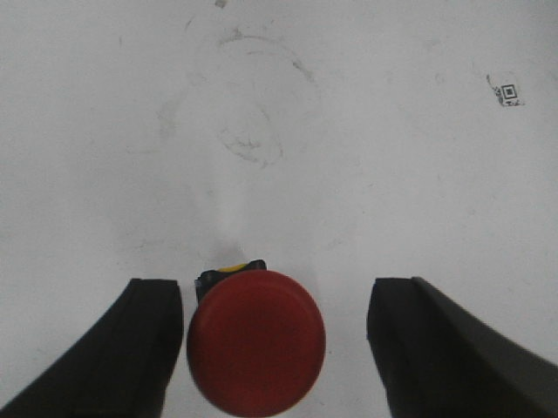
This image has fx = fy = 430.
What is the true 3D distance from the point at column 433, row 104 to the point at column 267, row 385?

17.8 cm

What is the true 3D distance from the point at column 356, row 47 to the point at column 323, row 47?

1.8 cm

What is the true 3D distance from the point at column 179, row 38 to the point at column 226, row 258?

11.2 cm

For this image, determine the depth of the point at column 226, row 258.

20.5 cm

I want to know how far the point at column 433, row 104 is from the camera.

23.7 cm

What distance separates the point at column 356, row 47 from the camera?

23.5 cm

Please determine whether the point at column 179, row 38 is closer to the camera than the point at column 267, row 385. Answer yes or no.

no

